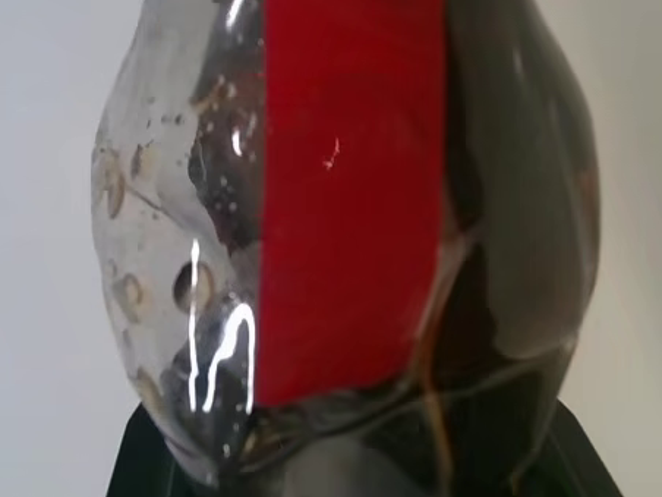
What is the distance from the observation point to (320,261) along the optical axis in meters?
0.056

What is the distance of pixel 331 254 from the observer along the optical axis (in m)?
0.056

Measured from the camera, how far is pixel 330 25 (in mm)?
52

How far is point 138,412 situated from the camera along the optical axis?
7.1cm

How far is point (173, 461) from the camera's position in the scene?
0.209 feet

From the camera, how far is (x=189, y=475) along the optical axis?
0.205 ft

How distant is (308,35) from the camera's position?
52mm

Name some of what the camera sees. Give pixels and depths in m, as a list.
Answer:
- bottle (366, 194): 0.054 m

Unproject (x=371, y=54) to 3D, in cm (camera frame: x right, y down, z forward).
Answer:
(0.4, -1.7, 5.3)

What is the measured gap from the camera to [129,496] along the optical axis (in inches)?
2.44

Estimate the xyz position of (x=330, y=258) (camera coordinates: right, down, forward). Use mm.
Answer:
(0, 1, 56)
